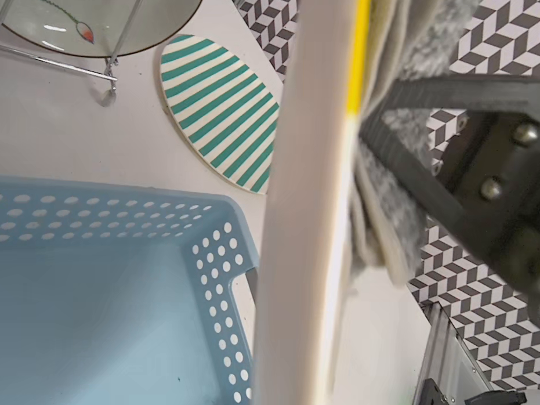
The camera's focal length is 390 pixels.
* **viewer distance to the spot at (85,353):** 29.1 cm
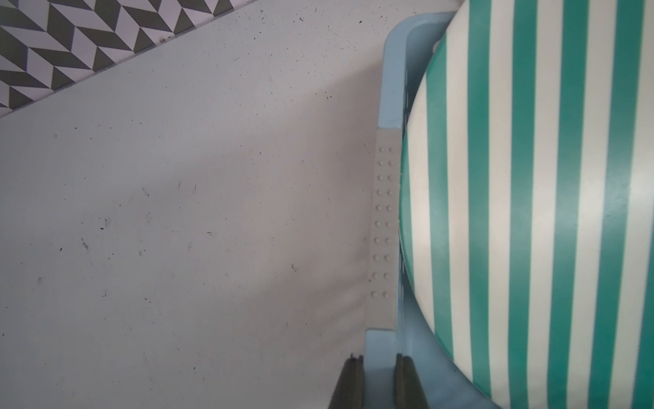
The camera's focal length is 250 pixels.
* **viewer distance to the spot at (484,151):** 11.1 cm
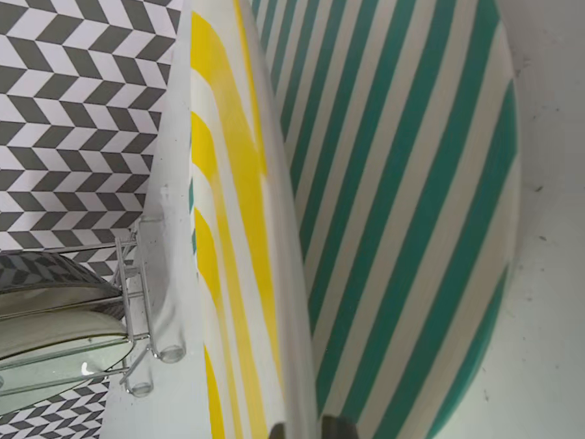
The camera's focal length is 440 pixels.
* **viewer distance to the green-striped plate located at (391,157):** 16.3 cm
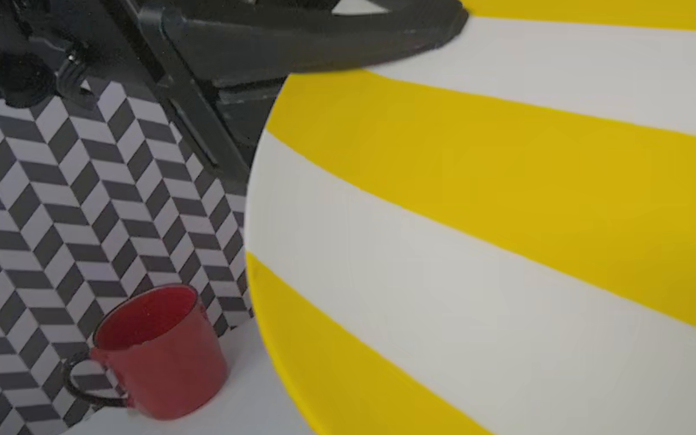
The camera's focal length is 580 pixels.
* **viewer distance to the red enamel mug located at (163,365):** 53.0 cm
